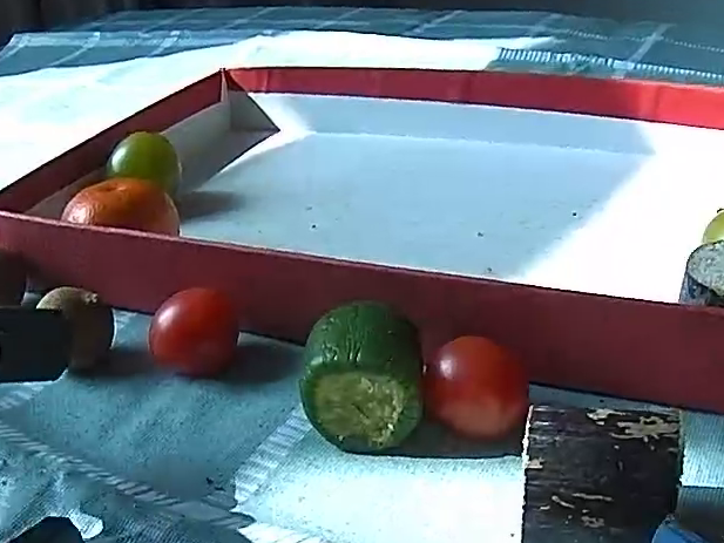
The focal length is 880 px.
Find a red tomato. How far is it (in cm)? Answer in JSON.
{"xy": [473, 384], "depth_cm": 22.0}
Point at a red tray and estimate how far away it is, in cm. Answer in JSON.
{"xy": [310, 140], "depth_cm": 43.4}
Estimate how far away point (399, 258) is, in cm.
31.6
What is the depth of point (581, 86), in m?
0.39
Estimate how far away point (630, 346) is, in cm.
22.4
